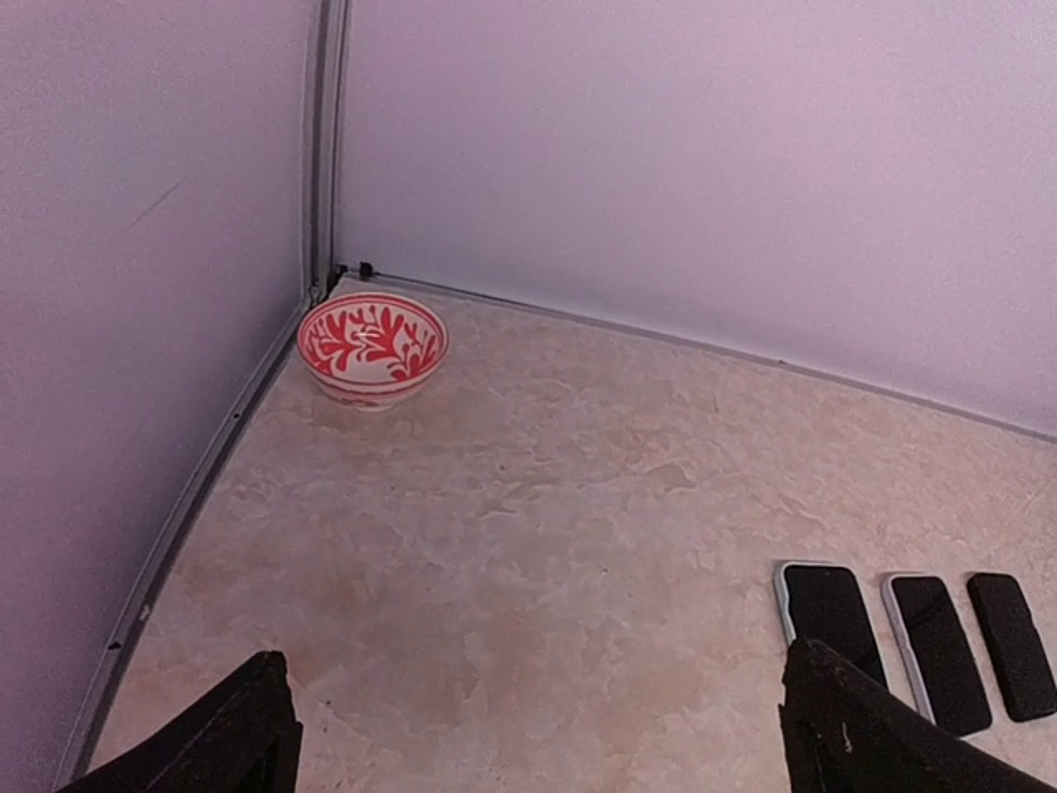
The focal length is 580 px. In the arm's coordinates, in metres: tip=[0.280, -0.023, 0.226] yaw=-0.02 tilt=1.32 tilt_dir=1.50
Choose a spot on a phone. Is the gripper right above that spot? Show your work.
Phone: pixel (930, 636)
Where the gripper would land: below the image
Gap right in the image ≈ 0.358 m
Gap up in the image ≈ 0.105 m
Image right, in the arm's axes = (cos(yaw), sin(yaw)) = (cos(-0.02), sin(-0.02)) = (1.000, -0.020)
Image up, in the arm's axes = (-sin(yaw), cos(yaw)) = (0.020, 1.000)
Move = gap right * image right + gap up * image up = 0.358 * (1.000, -0.020) + 0.105 * (0.020, 1.000) = (0.360, 0.098) m
New position = tip + move = (0.280, -0.023) + (0.360, 0.098) = (0.640, 0.075) m
Distance to move = sqrt(0.360^2 + 0.098^2) = 0.373 m
Lined up (within 0.02 m)? 0.373 >= 0.02, so no
